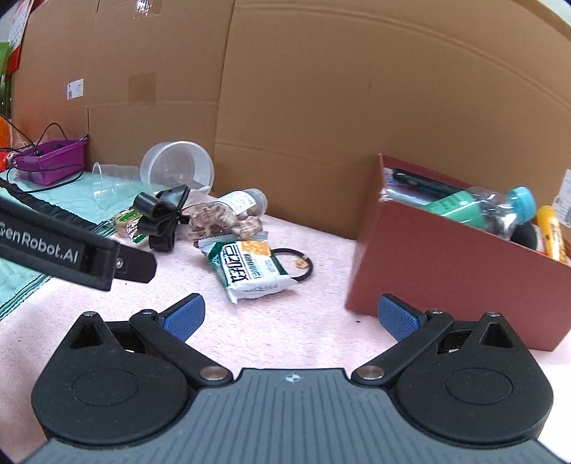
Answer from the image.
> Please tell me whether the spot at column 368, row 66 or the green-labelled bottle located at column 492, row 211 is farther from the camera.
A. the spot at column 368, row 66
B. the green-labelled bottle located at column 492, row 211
A
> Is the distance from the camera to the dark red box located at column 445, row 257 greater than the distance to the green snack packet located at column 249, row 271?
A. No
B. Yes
A
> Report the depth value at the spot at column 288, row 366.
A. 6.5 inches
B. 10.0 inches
A
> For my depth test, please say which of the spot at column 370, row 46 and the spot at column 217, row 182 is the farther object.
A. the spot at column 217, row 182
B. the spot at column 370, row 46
A
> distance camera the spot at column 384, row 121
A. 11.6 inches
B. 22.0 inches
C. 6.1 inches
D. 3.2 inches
A
